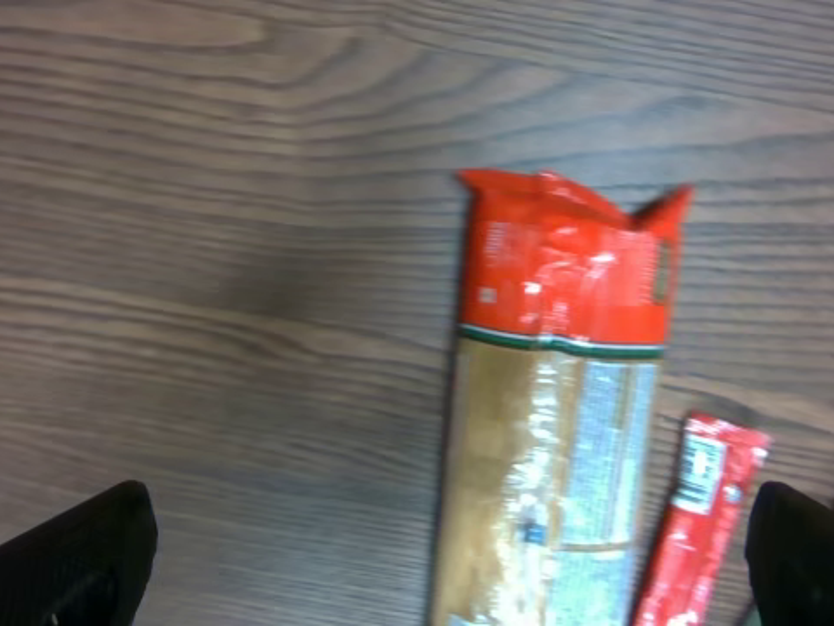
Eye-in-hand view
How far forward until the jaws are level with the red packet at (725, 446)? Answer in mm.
Roughly 129 mm
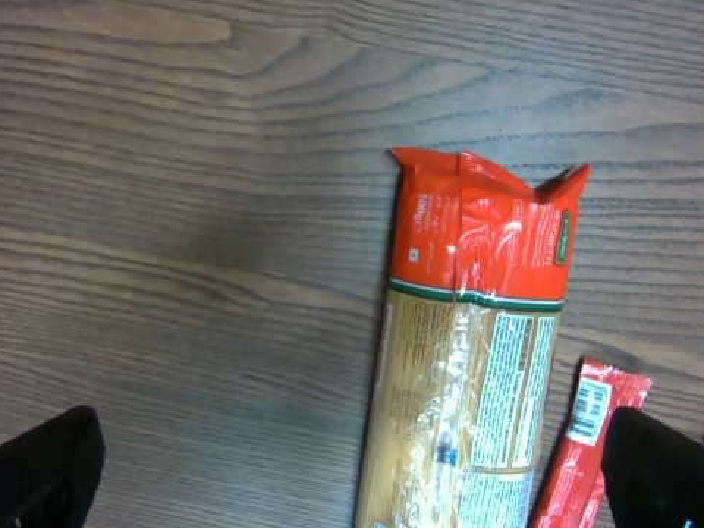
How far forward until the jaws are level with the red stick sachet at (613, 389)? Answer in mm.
Roughly 120 mm
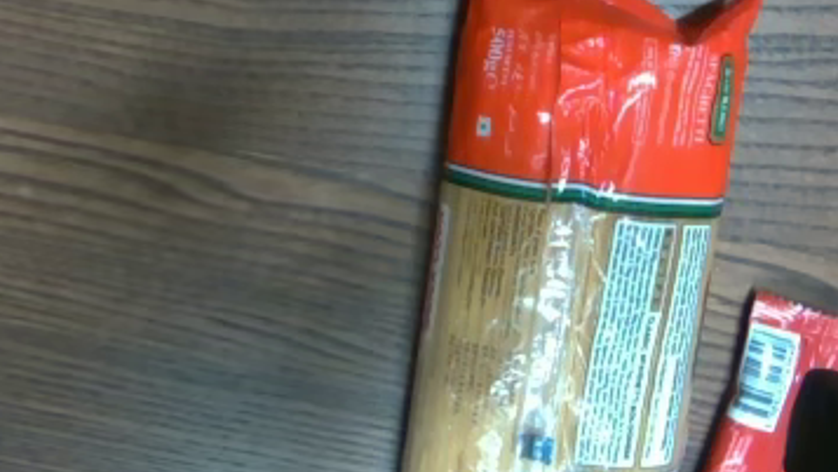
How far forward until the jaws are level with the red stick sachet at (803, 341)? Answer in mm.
Roughly 120 mm
